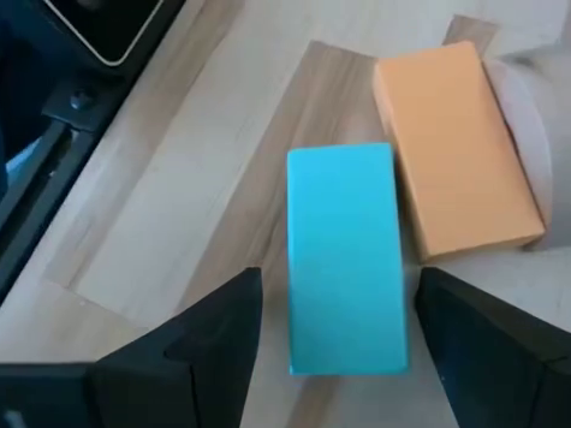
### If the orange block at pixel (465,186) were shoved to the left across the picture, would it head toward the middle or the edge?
the middle

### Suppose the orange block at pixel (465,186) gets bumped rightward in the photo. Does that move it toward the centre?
no

